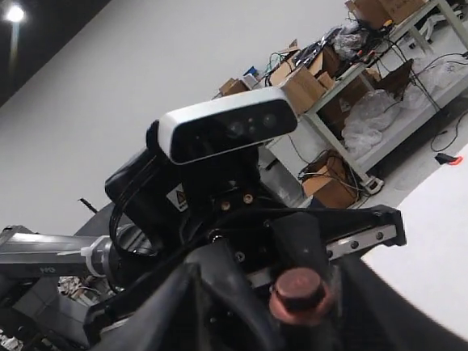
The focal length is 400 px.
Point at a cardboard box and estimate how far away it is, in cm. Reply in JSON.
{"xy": [302, 89], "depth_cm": 226.3}
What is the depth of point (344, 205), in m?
2.555
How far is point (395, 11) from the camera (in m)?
2.268
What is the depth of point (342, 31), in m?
2.379
